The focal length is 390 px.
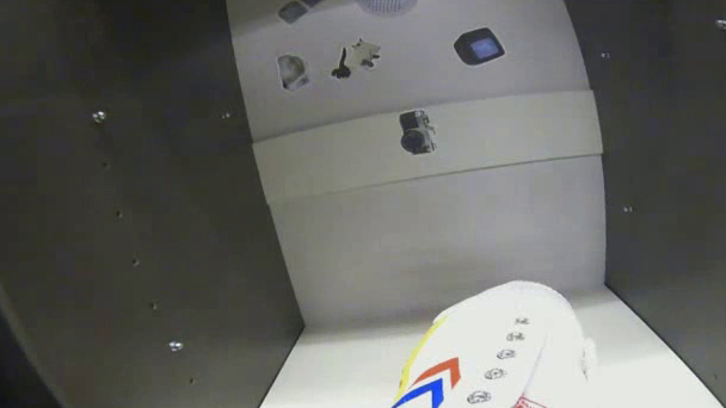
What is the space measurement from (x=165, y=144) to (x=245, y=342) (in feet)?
0.638

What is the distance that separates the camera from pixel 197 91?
321 millimetres

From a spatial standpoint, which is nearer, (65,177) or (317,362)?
(65,177)

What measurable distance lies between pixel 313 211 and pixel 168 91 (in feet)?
0.693

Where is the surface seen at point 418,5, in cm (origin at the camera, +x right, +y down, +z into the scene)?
(5.7, -25.3, 37.4)

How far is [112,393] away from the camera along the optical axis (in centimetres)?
15.3

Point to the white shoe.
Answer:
(511, 368)

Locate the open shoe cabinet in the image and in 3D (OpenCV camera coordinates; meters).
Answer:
[434, 206], at (0.073, 0.002, 0.401)

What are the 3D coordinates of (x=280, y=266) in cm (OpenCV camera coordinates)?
(-9.0, 7.6, 41.1)

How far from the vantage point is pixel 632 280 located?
1.004ft

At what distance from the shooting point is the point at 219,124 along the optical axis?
0.349 metres

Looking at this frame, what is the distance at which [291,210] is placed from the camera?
42.3 centimetres

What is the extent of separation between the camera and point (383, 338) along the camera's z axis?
36.0 cm

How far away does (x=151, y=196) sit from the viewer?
0.238 metres

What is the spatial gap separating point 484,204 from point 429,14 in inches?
9.59

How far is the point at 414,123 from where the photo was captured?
391 millimetres

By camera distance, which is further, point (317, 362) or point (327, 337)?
point (327, 337)

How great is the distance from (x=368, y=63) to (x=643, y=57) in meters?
0.268

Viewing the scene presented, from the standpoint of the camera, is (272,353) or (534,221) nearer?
(272,353)
